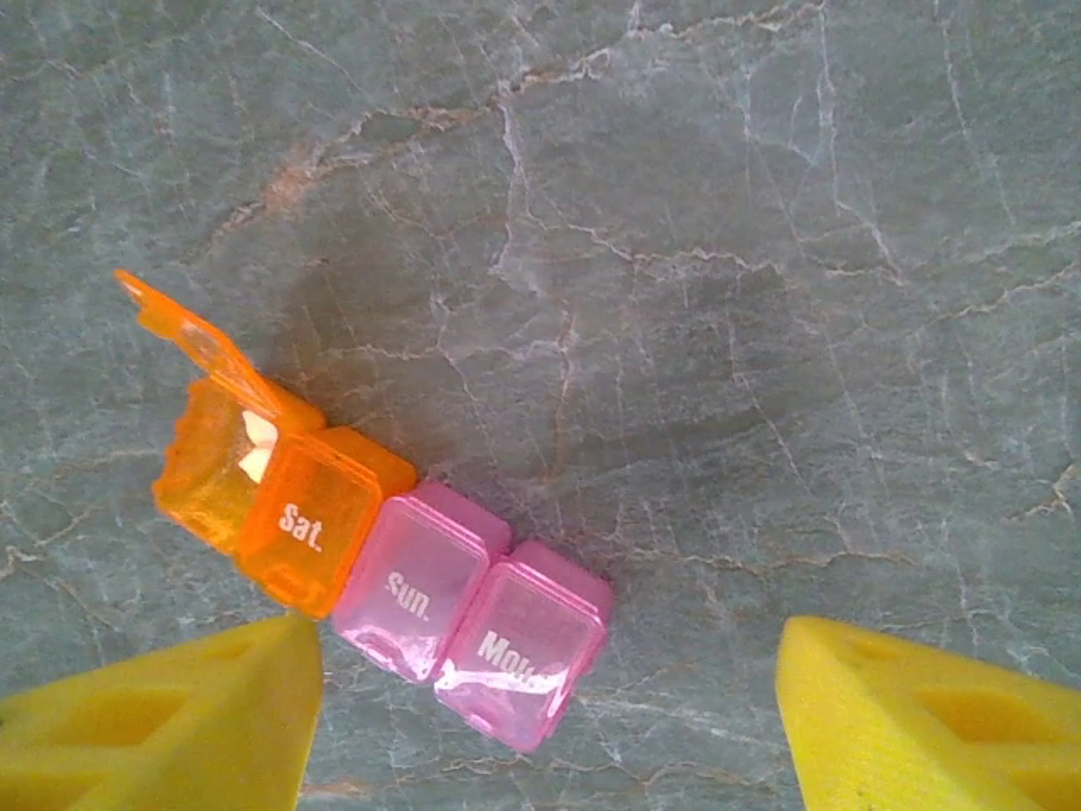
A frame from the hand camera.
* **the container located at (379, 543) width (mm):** 28
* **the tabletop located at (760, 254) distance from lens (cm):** 15
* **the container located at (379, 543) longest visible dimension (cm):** 4
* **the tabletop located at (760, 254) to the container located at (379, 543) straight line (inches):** 4
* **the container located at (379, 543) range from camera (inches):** 6
